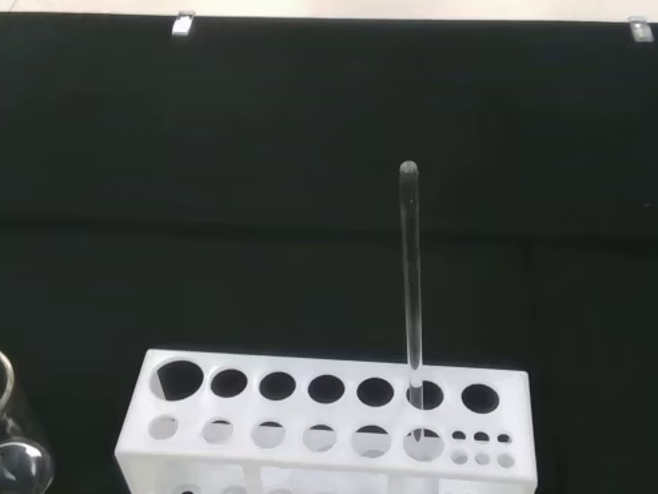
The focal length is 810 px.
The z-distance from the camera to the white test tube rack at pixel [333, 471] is 44cm.
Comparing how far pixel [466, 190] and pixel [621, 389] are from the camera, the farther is pixel [466, 190].
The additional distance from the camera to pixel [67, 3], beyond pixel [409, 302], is 194cm.
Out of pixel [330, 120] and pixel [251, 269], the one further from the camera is pixel [330, 120].
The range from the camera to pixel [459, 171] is 73cm.
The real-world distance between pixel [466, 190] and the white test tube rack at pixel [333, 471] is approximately 35cm.
